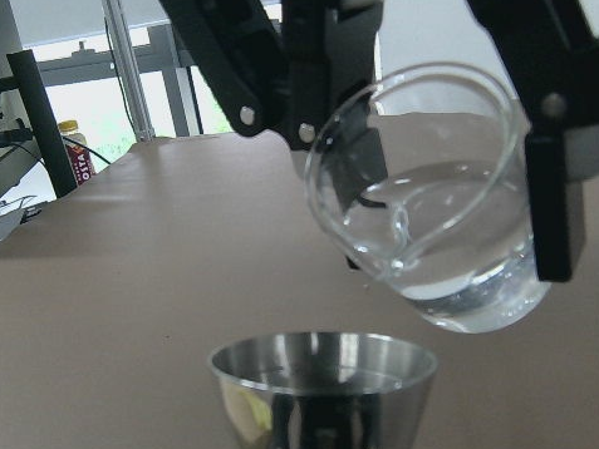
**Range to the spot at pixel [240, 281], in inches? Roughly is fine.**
about 23 inches

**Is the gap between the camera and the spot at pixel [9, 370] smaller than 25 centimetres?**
nope

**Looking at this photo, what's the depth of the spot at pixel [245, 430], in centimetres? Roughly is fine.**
about 12 centimetres

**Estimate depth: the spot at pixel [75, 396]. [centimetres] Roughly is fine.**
about 44 centimetres

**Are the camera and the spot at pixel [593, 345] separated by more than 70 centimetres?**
nope

